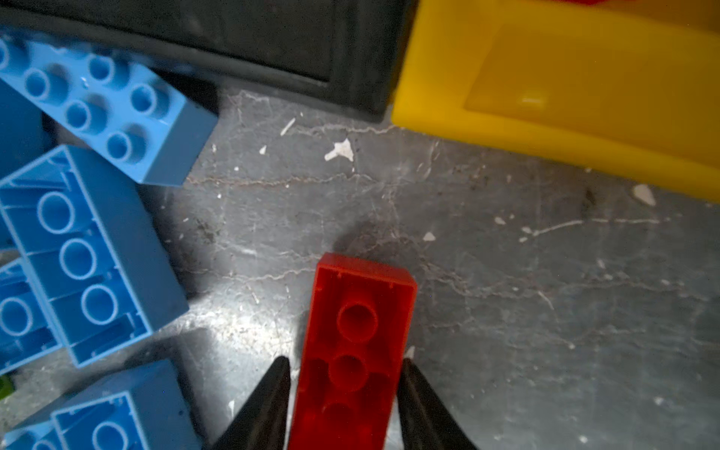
1. From the viewpoint of someone looking back toward the camera, is the blue brick seen at (103, 96) on their left or right?
right
2. Scanning this image left to right, as in English, would you reach the blue brick seen at (103, 96) after or before the centre?
before
